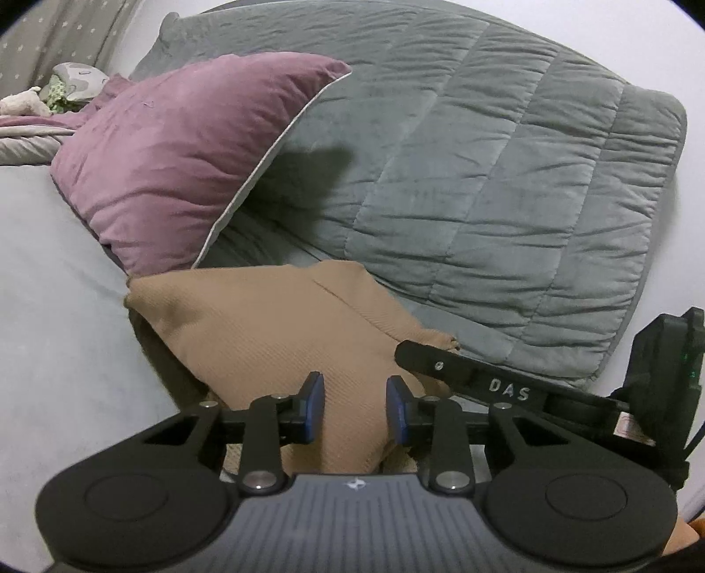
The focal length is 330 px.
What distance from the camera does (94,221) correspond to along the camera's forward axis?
0.329m

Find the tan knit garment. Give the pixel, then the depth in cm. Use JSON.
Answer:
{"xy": [272, 326], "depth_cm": 18.7}

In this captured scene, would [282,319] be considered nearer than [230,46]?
Yes

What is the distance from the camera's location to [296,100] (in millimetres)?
334

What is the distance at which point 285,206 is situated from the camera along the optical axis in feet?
1.623

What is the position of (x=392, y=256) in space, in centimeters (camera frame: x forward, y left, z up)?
(42.8, -4.7, 6.5)

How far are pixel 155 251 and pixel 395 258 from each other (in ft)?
0.965

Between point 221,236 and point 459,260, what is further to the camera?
point 221,236

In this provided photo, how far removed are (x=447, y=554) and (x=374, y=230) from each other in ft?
1.373

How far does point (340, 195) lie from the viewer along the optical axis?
1.484 feet

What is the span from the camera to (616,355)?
33.1 cm

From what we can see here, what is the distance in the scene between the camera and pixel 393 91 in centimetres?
44.8

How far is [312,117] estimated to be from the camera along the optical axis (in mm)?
501

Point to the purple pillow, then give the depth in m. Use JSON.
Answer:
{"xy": [176, 162], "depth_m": 0.303}

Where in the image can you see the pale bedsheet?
[53,318]

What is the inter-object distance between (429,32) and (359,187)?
1.124 ft

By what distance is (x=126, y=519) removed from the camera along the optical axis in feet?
0.125

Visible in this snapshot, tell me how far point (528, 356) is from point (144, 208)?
0.485 m

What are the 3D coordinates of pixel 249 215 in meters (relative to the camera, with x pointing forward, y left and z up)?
(0.520, 0.180, 0.152)

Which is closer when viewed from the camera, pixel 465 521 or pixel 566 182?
pixel 465 521
